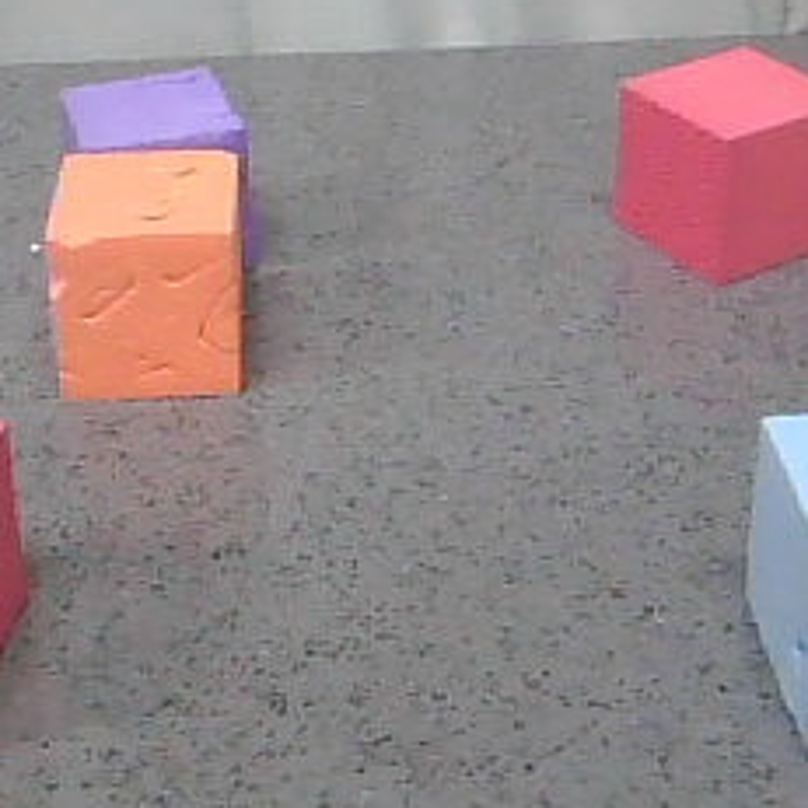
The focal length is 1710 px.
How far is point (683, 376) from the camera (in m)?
0.571
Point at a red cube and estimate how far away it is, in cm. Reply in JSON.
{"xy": [732, 180], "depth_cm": 60.3}
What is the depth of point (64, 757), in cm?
43.1
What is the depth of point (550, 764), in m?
0.423
